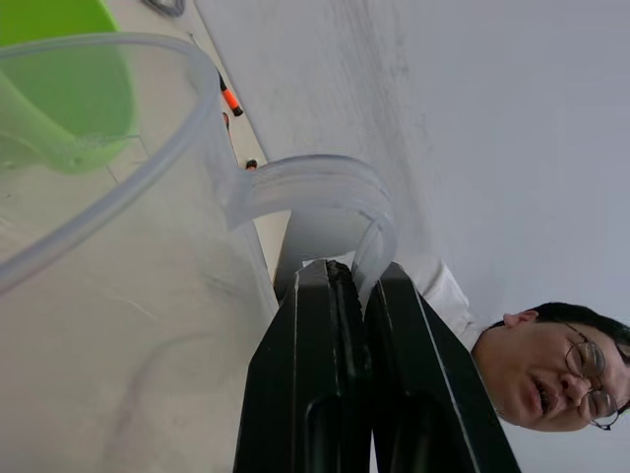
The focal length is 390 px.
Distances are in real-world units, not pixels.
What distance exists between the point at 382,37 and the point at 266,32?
0.595 ft

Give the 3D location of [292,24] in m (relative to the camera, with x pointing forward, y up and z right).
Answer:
(0.583, 0.321, -0.034)

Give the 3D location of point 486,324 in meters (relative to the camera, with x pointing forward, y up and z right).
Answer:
(0.763, -0.181, 0.343)

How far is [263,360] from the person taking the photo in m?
0.062

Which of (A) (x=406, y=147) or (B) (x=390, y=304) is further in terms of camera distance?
(A) (x=406, y=147)

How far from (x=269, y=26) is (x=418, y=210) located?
0.469m

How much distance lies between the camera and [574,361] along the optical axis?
0.586 meters

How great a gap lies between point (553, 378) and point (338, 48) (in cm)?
62.2

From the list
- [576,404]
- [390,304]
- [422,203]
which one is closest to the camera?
[390,304]

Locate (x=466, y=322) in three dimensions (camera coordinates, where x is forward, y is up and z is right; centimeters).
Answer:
(74.9, -17.4, 29.6)

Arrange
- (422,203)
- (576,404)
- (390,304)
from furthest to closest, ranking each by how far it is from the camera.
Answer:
(422,203)
(576,404)
(390,304)

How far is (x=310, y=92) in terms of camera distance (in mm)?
672

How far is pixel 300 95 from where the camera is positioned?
678mm

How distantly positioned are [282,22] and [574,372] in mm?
700

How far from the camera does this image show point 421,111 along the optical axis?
0.662 m

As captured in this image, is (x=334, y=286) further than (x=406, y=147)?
No

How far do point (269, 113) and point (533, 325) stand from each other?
2.000 feet

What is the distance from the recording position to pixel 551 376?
0.599 m

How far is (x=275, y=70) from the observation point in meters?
0.652

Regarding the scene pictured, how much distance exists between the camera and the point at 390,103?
66.3cm

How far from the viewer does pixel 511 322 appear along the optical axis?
2.321ft

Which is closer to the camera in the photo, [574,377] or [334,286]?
[334,286]

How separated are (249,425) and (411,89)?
661mm
